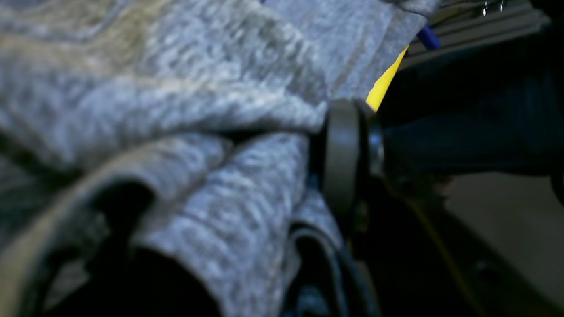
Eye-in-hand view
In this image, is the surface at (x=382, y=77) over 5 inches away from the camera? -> yep
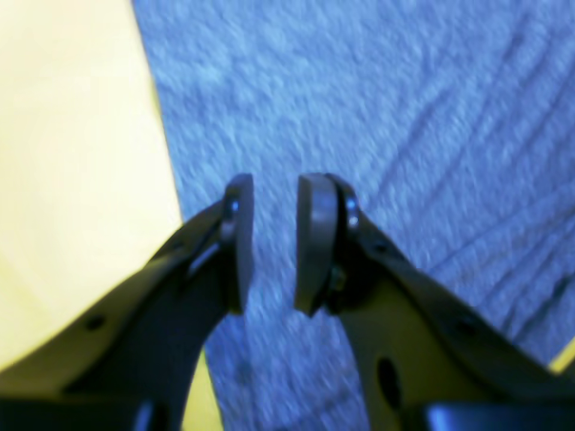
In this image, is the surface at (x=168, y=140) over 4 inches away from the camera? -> yep
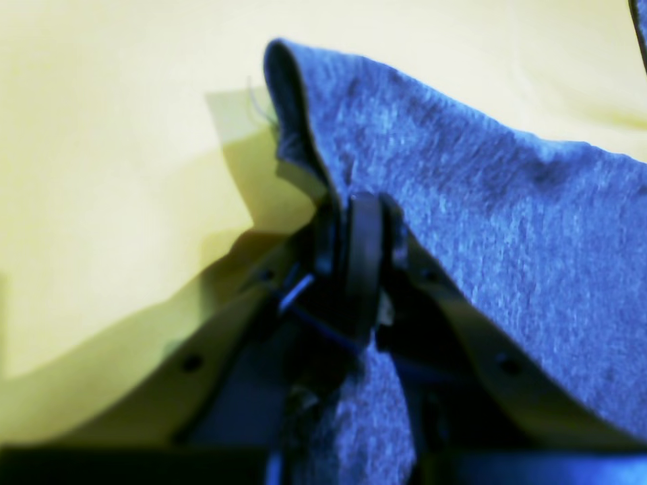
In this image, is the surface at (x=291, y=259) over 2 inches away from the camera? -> yep
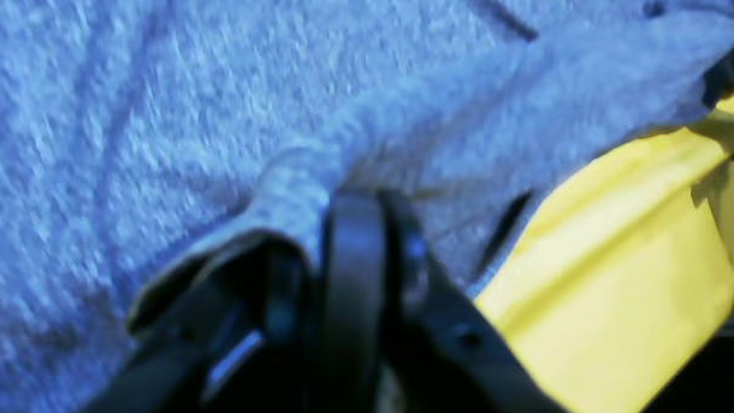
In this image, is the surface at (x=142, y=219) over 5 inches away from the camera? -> yep
